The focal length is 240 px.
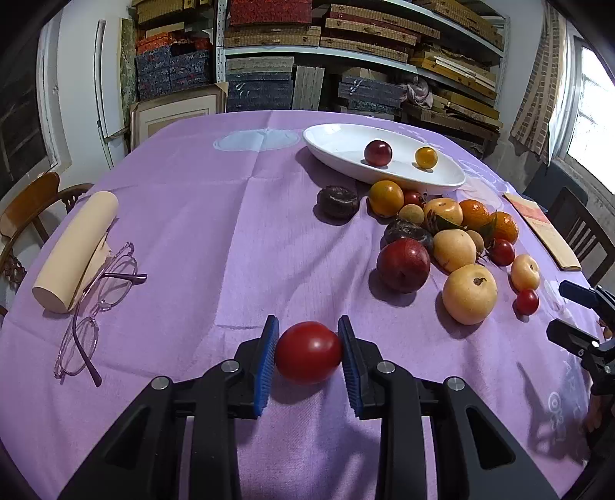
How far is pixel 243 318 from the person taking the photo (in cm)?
14.7

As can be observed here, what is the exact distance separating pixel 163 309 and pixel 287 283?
3.70 inches

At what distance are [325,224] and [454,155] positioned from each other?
526mm

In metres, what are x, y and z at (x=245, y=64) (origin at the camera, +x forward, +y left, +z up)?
(0.964, 0.362, 1.131)

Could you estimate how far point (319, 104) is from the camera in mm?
1264

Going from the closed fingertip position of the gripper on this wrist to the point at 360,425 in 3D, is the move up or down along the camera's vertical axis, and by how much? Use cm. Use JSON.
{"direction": "down", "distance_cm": 5.3}

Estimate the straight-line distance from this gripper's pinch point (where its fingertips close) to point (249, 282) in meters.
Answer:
0.06

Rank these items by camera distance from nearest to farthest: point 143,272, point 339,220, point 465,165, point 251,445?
1. point 251,445
2. point 143,272
3. point 339,220
4. point 465,165

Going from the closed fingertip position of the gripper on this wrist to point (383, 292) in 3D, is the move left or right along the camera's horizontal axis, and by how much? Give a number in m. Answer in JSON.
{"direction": "right", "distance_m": 0.056}

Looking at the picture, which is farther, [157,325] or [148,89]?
[148,89]

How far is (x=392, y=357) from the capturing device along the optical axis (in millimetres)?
134

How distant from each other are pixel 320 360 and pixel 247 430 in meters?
0.06

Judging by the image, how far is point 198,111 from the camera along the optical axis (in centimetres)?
103.2

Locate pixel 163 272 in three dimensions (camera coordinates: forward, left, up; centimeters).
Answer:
(16.7, 11.9, -0.9)

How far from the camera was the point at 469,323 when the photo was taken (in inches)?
5.43

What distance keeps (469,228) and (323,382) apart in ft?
0.71

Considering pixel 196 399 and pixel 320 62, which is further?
pixel 320 62

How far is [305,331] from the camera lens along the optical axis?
0.340 ft

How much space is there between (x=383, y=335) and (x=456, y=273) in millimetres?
73

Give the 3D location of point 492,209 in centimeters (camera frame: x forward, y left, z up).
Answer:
(29.9, -30.7, 8.8)

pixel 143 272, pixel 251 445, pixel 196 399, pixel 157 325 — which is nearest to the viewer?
pixel 196 399

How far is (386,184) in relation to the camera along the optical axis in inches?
8.75

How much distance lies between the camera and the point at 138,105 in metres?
0.93

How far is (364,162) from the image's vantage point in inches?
12.74

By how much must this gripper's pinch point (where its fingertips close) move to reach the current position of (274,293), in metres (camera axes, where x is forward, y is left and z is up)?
(0.032, 0.023, 0.013)

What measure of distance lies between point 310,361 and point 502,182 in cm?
66.3
